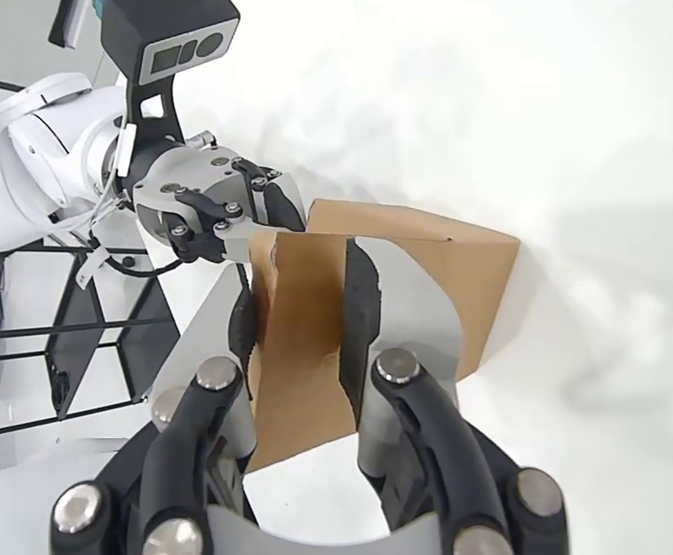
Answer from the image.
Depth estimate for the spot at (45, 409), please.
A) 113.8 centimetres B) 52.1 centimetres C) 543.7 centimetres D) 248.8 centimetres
D
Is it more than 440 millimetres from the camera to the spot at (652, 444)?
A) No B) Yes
A
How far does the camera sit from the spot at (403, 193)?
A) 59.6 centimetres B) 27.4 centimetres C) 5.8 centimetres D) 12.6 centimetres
B
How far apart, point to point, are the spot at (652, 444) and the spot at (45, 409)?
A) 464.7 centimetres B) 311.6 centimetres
B
